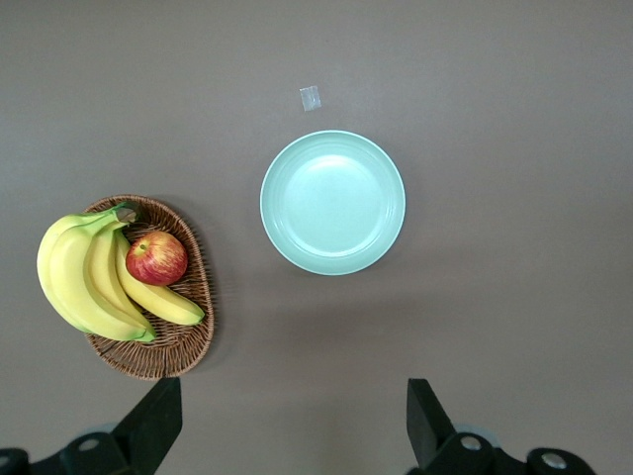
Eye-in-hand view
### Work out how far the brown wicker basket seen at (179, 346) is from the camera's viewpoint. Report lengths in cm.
About 58.6 cm.

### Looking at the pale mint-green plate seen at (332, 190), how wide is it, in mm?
About 197 mm.

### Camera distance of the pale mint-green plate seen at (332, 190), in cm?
About 53.8 cm.

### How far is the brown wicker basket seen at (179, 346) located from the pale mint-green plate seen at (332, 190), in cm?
About 33.3 cm.

